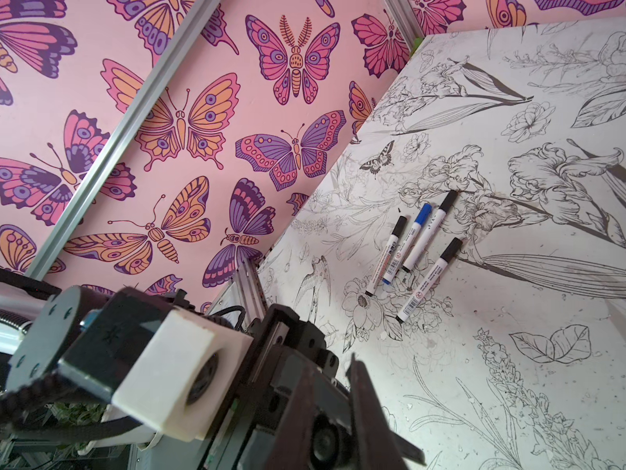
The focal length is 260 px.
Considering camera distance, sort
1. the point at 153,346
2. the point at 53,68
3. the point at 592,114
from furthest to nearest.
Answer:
the point at 53,68 > the point at 592,114 > the point at 153,346

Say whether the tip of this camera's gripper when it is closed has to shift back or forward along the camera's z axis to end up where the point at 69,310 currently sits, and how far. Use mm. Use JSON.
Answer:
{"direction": "forward", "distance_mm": 69}

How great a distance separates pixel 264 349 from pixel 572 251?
331mm

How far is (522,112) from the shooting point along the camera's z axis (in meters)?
0.37

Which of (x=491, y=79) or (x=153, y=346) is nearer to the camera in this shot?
(x=153, y=346)

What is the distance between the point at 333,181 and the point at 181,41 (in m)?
0.39

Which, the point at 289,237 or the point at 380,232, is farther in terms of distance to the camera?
the point at 289,237

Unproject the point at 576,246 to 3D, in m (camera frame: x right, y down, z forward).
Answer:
(0.286, 0.011, 0.268)

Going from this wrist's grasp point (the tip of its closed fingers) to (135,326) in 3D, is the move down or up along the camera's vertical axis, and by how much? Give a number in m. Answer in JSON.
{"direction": "up", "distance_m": 0.020}

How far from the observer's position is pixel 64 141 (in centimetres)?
53.4

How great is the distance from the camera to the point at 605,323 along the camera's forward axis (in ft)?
0.76

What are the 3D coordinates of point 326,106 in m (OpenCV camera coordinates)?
(0.037, -0.310, 0.673)

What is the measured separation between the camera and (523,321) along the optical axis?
0.907ft

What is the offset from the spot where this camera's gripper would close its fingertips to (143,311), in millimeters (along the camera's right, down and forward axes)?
(-64, -23, 1)

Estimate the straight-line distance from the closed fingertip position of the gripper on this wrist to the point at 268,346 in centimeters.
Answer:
8.1

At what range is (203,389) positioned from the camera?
0.337ft

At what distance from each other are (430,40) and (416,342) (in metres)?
0.63

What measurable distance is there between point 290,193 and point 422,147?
38.0 cm

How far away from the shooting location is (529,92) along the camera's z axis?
372mm

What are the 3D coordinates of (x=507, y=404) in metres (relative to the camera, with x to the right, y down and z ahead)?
(0.199, 0.162, 0.261)

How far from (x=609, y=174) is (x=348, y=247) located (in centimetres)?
36.8

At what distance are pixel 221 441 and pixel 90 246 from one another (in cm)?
67.2

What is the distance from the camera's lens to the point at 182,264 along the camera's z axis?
0.73 metres

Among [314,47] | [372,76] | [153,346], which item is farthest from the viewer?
[372,76]

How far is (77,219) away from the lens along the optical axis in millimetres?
573

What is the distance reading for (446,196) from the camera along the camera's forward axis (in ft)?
1.29

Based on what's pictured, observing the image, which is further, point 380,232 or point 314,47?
point 314,47
